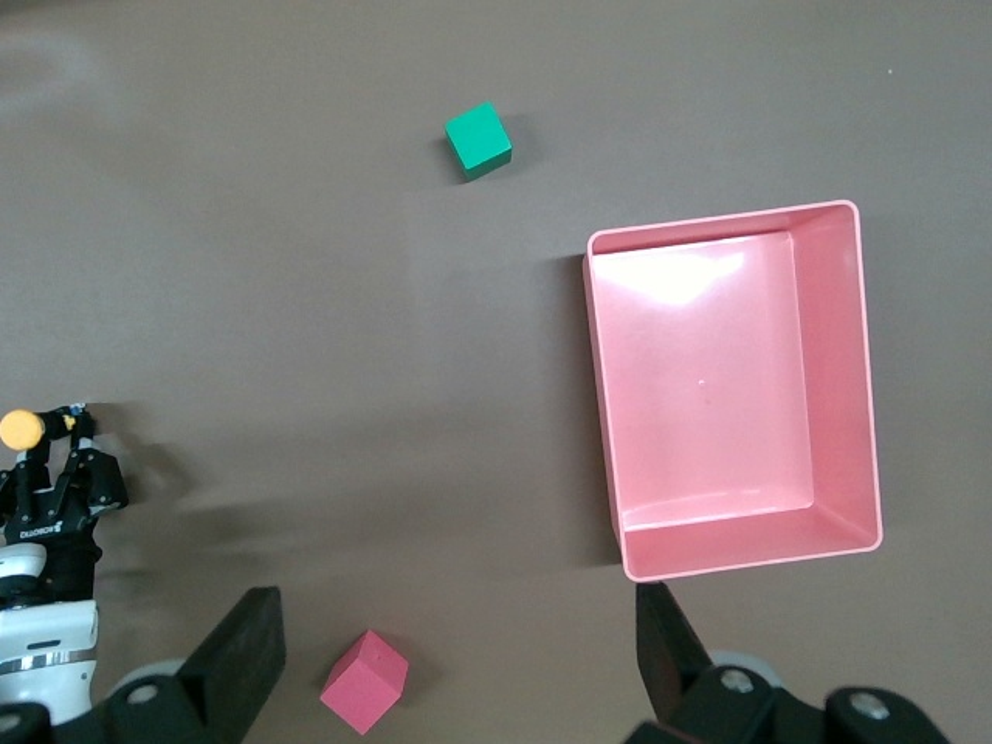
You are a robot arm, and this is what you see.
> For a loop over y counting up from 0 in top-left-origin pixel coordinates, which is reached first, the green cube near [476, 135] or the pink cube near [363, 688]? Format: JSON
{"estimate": "the green cube"}
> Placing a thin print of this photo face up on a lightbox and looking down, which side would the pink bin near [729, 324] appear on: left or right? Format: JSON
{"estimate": "right"}
